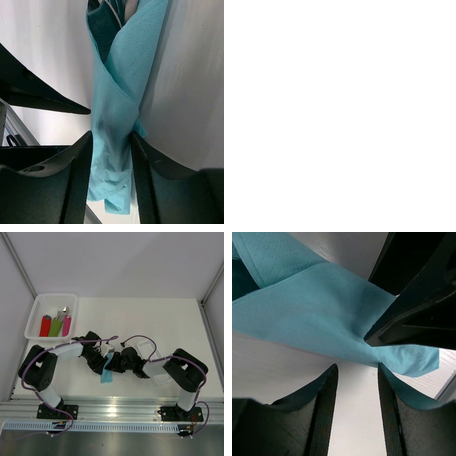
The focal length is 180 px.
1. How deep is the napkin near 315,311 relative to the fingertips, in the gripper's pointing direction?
around 0.009 metres
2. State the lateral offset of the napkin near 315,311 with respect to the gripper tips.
left 0.025 metres
